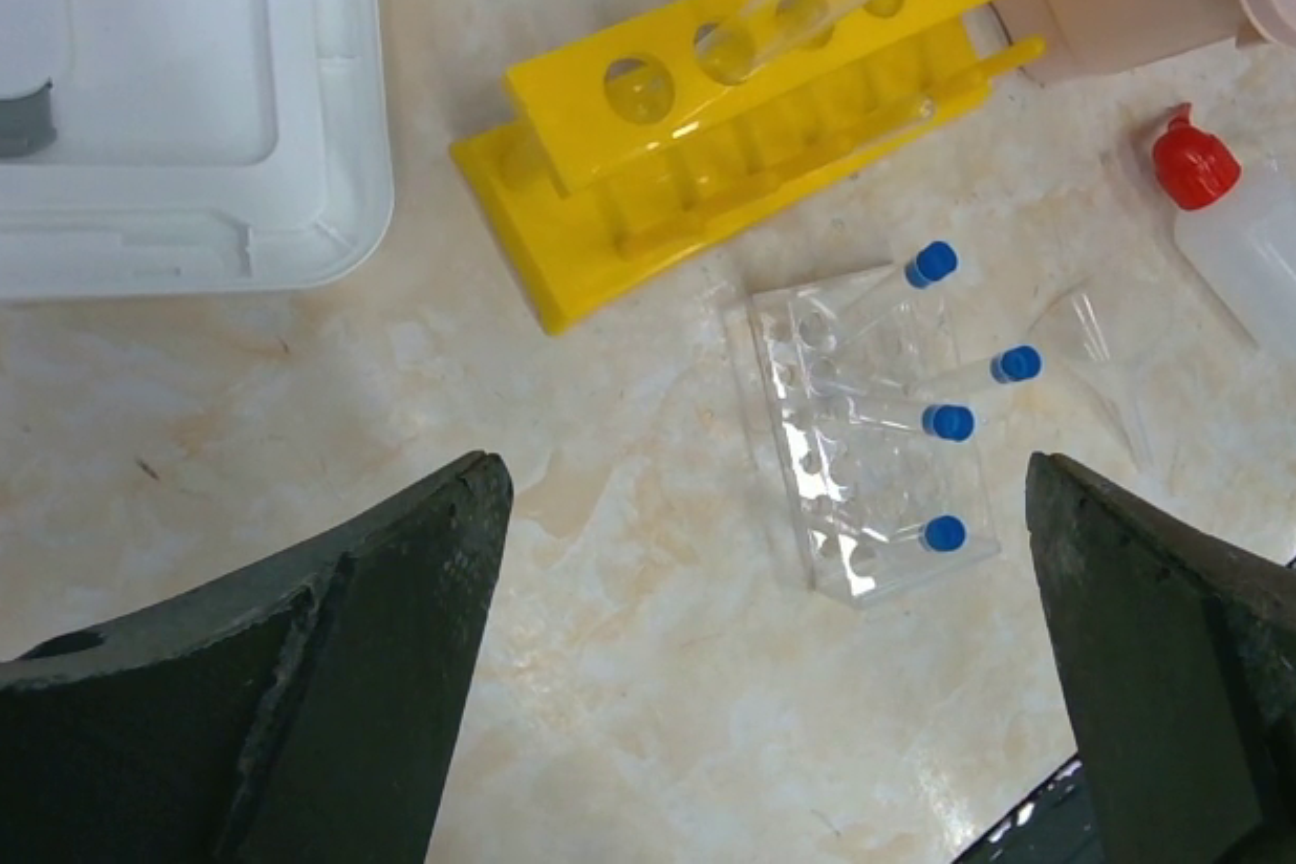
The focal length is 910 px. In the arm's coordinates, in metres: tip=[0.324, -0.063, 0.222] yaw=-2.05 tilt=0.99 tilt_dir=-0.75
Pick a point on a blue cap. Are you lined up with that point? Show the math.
Blue cap: pixel (936, 261)
Where the gripper would land if lowered vertically: (554, 448)
Offset right in the picture ≈ 0.119 m
Offset up in the picture ≈ 0.066 m
Picture right, in the arm's axes = (cos(yaw), sin(yaw)) = (cos(-2.05), sin(-2.05)) = (-0.461, -0.887)
Picture up, in the arm's axes = (-sin(yaw), cos(yaw)) = (0.887, -0.461)
Move = offset right × picture right + offset up × picture up = 0.119 × (-0.461, -0.887) + 0.066 × (0.887, -0.461) = (0.004, -0.136) m
Goal = tip + move = (0.324, -0.063) + (0.004, -0.136) = (0.328, -0.199) m
Length of the move = √(0.004² + (-0.136)²) = 0.136 m
Lined up (within 0.02 m)? 0.136 ≥ 0.02, so no
